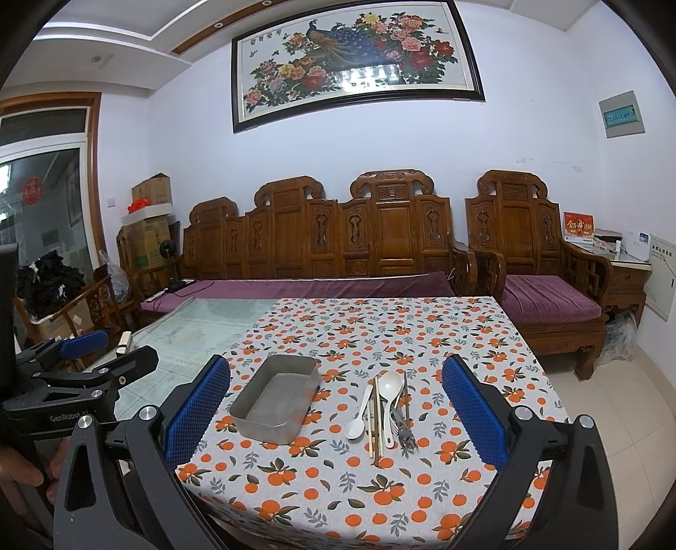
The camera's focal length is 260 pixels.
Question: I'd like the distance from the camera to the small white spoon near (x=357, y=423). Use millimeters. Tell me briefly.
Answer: The small white spoon near (x=357, y=423) sits about 419 millimetres away.

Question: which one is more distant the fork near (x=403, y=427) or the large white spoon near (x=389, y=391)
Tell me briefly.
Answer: The large white spoon is the farther one.

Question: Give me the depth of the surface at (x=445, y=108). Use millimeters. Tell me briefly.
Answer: Close to 1259 millimetres.

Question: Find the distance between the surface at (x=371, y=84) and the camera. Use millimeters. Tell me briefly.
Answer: Roughly 1313 millimetres from the viewpoint.

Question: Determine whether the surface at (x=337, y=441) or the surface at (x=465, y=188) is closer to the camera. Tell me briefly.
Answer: Closer: the surface at (x=337, y=441)

